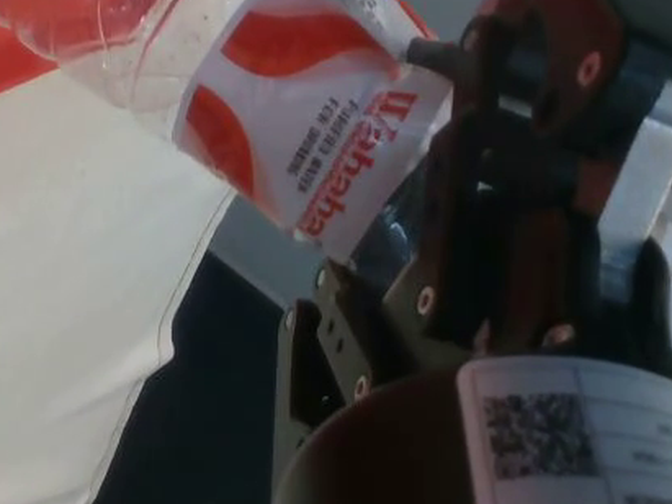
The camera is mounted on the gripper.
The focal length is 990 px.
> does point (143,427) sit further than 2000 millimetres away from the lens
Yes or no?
No.
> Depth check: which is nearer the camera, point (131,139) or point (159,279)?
point (131,139)
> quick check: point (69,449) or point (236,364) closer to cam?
point (69,449)
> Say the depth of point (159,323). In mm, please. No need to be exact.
817
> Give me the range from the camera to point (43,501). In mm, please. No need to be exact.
877
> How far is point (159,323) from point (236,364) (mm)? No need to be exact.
507
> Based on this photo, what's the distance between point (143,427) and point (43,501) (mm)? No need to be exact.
355
